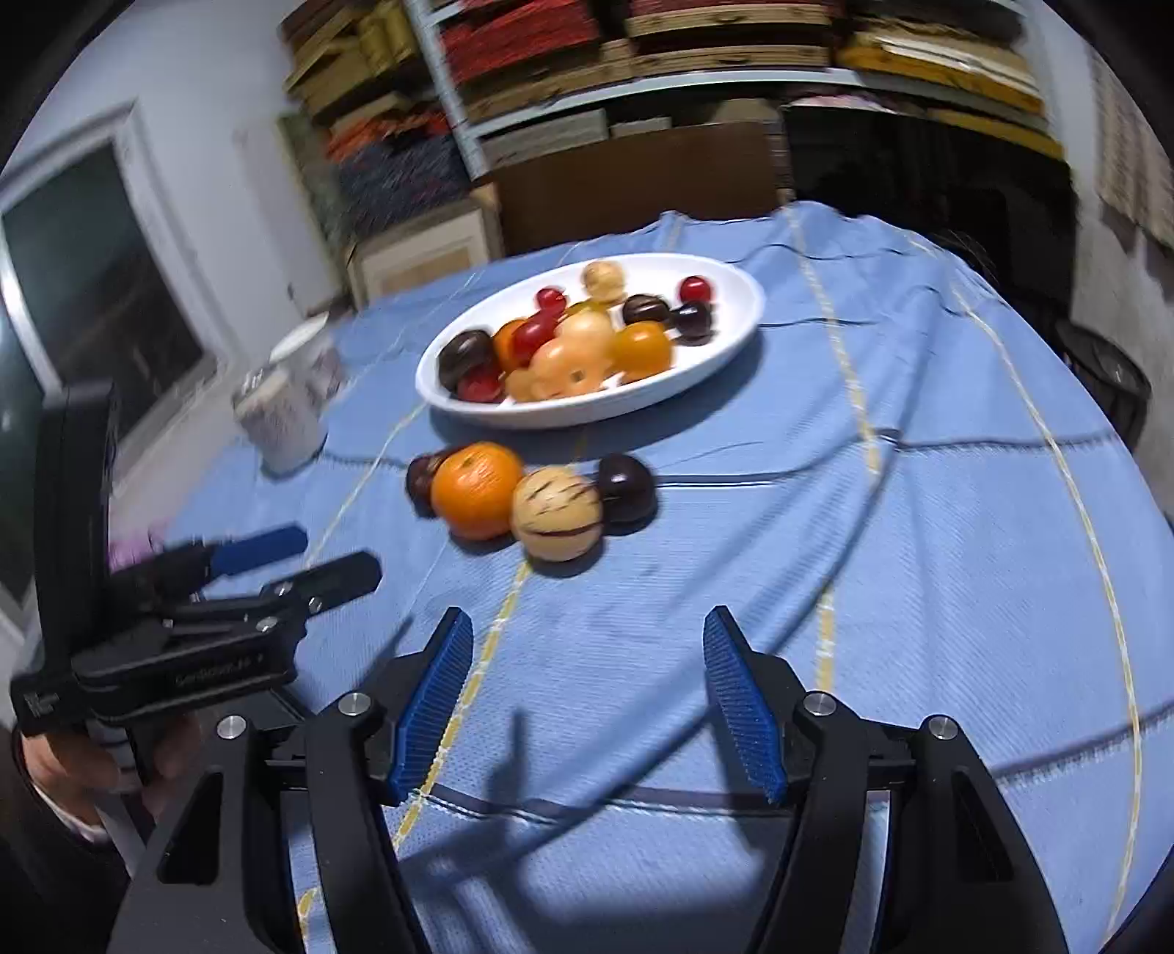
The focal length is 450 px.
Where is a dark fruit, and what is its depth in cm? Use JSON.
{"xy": [625, 485], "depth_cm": 19.4}
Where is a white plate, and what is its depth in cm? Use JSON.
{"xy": [654, 273], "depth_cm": 36.7}
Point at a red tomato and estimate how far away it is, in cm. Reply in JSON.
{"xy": [536, 332], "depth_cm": 25.6}
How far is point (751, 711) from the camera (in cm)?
7.9
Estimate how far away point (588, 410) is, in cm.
22.7
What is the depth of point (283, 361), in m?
0.351
